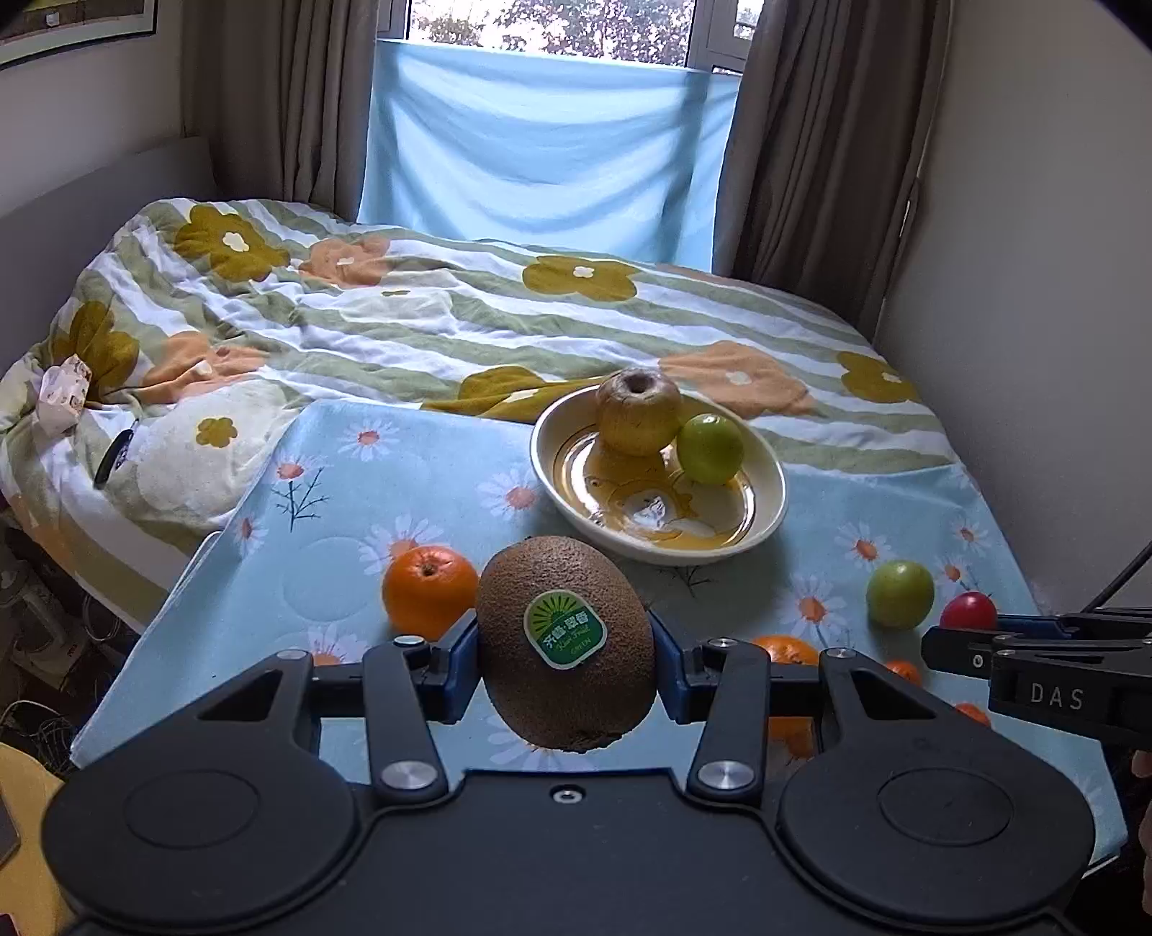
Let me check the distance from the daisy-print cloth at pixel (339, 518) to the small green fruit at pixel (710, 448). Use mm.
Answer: The distance is about 275 millimeters.
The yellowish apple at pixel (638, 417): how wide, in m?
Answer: Around 0.064 meters across.
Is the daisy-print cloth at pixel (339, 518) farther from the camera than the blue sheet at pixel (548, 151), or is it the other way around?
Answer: The blue sheet is further away.
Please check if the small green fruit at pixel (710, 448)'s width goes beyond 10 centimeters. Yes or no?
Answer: No.
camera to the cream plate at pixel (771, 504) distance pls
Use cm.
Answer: Approximately 38.2 centimeters.
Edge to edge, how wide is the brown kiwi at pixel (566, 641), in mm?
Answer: Looks like 42 millimeters.
